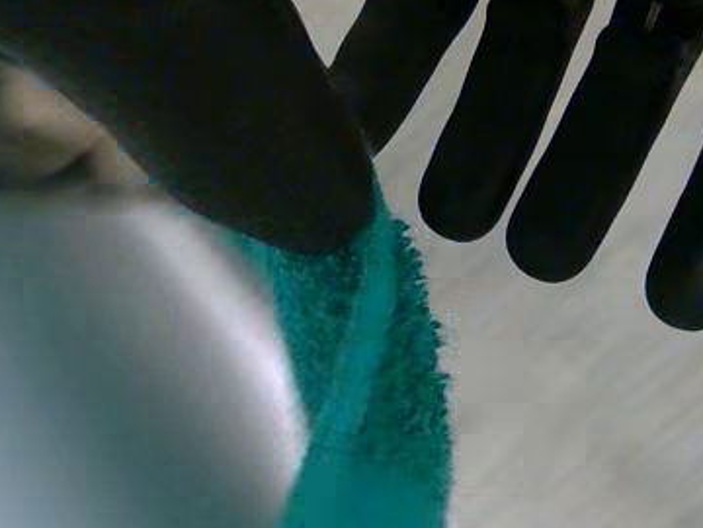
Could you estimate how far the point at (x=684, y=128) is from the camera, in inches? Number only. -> 22.1
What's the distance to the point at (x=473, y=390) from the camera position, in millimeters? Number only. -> 625
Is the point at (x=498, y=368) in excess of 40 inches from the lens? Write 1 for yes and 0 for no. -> 0
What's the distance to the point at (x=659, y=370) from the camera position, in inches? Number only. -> 22.1
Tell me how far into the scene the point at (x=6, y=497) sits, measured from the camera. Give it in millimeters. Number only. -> 391
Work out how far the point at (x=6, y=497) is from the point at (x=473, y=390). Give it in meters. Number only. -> 0.355
